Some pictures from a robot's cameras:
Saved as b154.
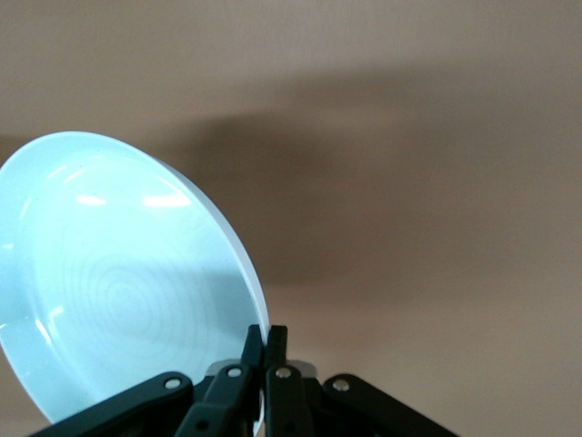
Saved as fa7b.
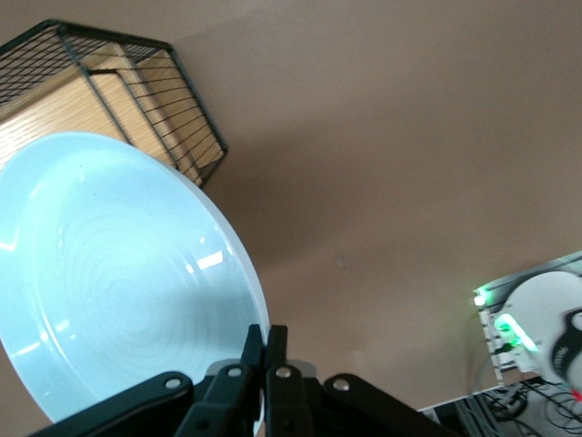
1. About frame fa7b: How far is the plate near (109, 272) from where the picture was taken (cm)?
18.2
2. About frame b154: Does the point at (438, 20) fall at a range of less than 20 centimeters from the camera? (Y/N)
N
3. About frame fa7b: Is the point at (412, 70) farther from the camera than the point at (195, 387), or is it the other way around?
point at (412, 70)
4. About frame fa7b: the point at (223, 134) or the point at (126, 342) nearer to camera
point at (126, 342)
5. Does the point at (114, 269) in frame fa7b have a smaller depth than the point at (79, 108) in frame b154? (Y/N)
Y
